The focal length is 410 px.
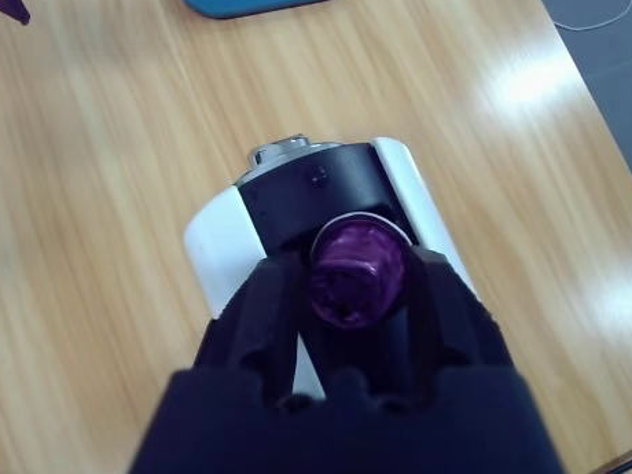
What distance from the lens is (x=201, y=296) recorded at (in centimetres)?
33.4

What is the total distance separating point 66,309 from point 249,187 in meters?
0.260

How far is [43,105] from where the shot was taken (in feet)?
1.183

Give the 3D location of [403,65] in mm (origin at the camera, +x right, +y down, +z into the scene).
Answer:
(84, -165, 404)

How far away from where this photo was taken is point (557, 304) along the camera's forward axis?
1.183 ft

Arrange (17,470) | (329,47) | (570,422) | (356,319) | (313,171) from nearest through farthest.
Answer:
(356,319), (313,171), (17,470), (570,422), (329,47)

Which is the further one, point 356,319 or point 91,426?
point 91,426

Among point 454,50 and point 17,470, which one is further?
point 454,50

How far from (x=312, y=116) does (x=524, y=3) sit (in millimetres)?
267

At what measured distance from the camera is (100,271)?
332 millimetres

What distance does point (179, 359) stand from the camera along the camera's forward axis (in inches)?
12.62

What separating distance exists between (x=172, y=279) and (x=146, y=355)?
0.202 feet

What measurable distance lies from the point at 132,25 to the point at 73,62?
0.060 metres

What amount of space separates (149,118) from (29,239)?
135 millimetres

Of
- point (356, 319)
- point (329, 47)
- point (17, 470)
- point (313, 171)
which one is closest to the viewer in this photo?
point (356, 319)

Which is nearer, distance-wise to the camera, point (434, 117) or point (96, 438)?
point (96, 438)

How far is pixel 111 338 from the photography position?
0.320 meters

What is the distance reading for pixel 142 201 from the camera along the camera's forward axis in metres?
0.349

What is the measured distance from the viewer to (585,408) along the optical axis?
33.9 centimetres

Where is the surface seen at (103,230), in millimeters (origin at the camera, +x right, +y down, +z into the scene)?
(-169, -5, 340)

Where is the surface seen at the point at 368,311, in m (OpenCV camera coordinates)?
(0.015, 0.021, 0.112)

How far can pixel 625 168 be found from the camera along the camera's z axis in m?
0.402

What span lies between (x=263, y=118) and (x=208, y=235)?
25.5 centimetres
